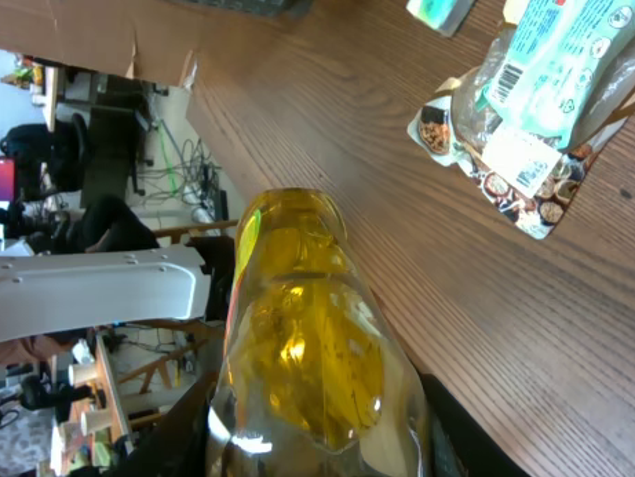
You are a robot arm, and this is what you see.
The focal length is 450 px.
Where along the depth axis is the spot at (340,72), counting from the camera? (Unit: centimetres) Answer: 52.8 cm
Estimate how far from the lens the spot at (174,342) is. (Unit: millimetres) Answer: 3508 mm
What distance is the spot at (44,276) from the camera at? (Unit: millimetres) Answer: 362 mm
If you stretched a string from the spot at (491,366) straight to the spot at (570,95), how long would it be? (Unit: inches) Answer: 8.8 in
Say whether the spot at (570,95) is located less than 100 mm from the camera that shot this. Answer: no
